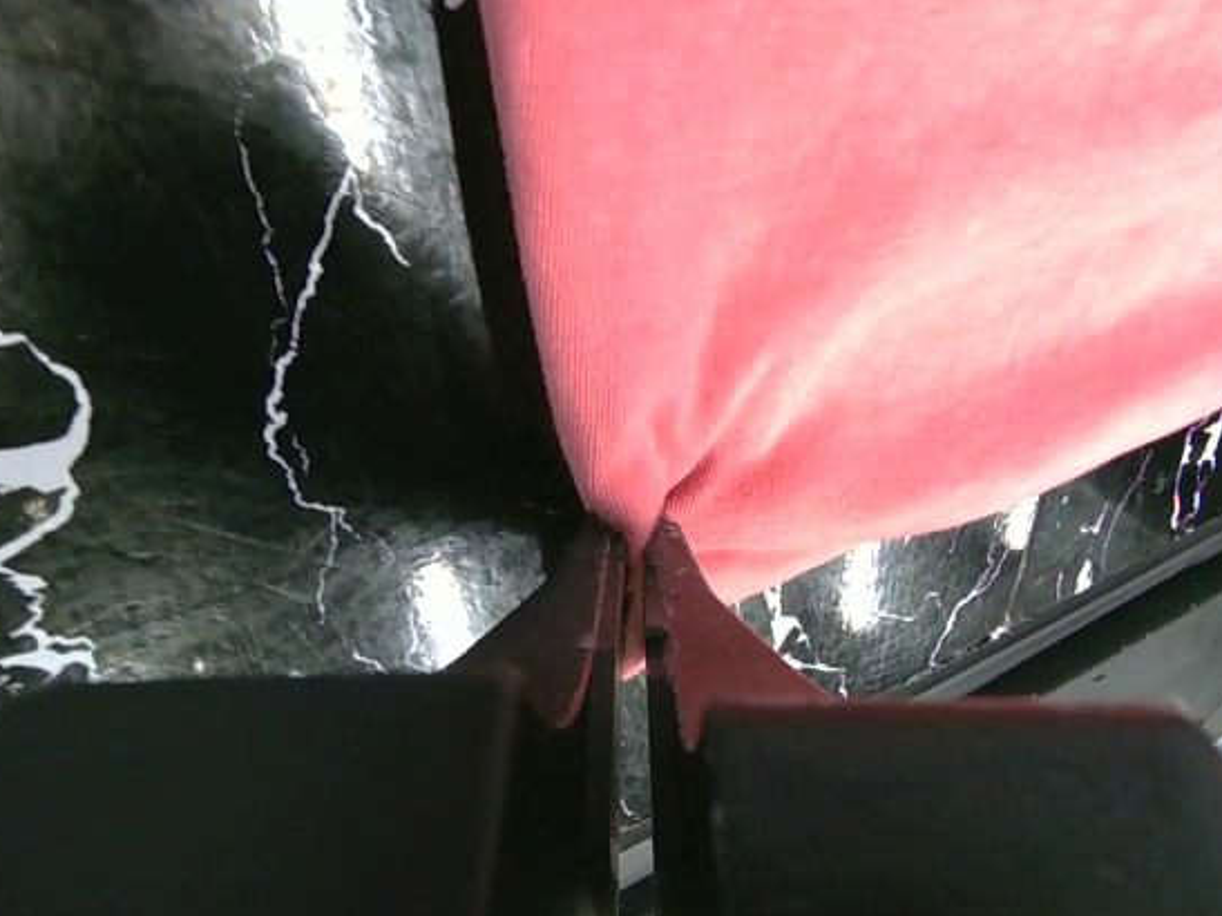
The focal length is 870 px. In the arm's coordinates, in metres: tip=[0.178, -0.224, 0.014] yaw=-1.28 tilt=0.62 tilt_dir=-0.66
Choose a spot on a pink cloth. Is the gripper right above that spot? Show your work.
Pink cloth: pixel (925, 195)
Where the gripper would land: (634, 542)
Error right in the image: about 0.051 m
Error up in the image: about 0.055 m
Image right, in the arm's axes = (cos(yaw), sin(yaw)) = (cos(-1.28), sin(-1.28)) = (0.287, -0.958)
Image up, in the arm's axes = (-sin(yaw), cos(yaw)) = (0.958, 0.287)
Move = error right * image right + error up * image up = 0.051 * (0.287, -0.958) + 0.055 * (0.958, 0.287) = (0.067, -0.033) m
Goal = tip + move = (0.178, -0.224) + (0.067, -0.033) = (0.245, -0.257) m
Length of the move = sqrt(0.067^2 + (-0.033)^2) = 0.075 m
Lined up (within 0.02 m)? 0.075 >= 0.02, so no
